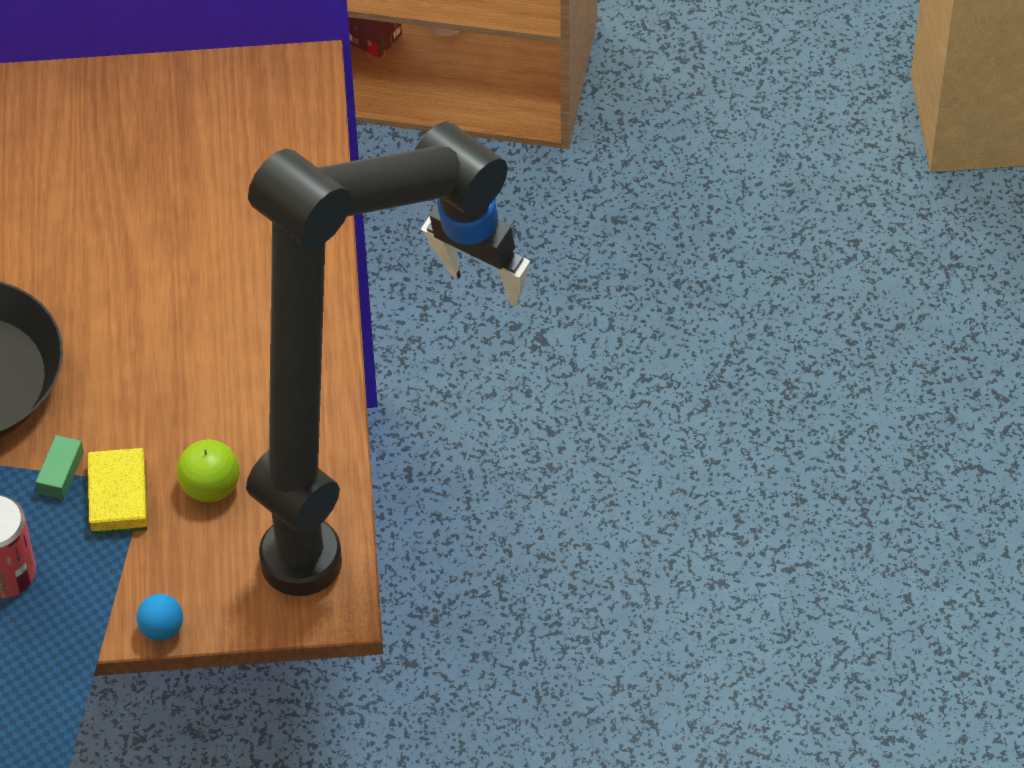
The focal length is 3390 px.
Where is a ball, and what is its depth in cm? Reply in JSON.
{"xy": [159, 617], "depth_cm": 378.0}
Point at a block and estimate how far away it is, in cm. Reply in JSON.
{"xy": [59, 467], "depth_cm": 392.9}
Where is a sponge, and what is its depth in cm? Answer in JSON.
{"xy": [117, 491], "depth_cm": 390.6}
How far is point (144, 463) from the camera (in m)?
3.942
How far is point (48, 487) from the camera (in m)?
3.919
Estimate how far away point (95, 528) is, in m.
3.893
